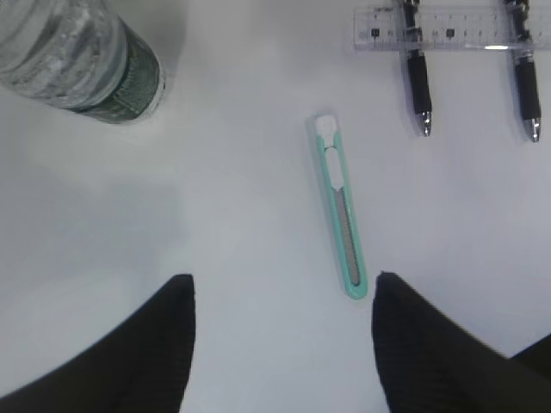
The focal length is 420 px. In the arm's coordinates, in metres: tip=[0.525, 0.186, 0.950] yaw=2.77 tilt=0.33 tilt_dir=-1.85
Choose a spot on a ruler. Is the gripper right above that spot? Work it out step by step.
Ruler: at (467, 27)
Where the gripper would land: (288, 228)
Error right in the image: about 0.122 m
Error up in the image: about 0.139 m
Image right, in the arm's axes = (cos(yaw), sin(yaw)) = (cos(2.77), sin(2.77)) = (-0.932, 0.363)
Image up, in the arm's axes = (-sin(yaw), cos(yaw)) = (-0.363, -0.932)
Move = error right * image right + error up * image up = 0.122 * (-0.932, 0.363) + 0.139 * (-0.363, -0.932) = (-0.164, -0.085) m
Target = tip + move = (0.525, 0.186) + (-0.164, -0.085) = (0.361, 0.101) m
Distance to move = sqrt((-0.164)^2 + (-0.085)^2) = 0.185 m
Lined up (within 0.02 m)? 0.185 >= 0.02, so no
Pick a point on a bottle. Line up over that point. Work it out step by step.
Bottle: at (71, 56)
Where the gripper would land: (288, 228)
Error right in the image: about -0.090 m
Error up in the image: about 0.086 m
Image right, in the arm's axes = (cos(yaw), sin(yaw)) = (cos(2.77), sin(2.77)) = (-0.932, 0.363)
Image up, in the arm's axes = (-sin(yaw), cos(yaw)) = (-0.363, -0.932)
Move = error right * image right + error up * image up = -0.090 * (-0.932, 0.363) + 0.086 * (-0.363, -0.932) = (0.053, -0.113) m
Target = tip + move = (0.525, 0.186) + (0.053, -0.113) = (0.578, 0.073) m
Distance to move = sqrt(0.053^2 + (-0.113)^2) = 0.125 m
Already lined up (within 0.02 m)? 0.125 >= 0.02, so no
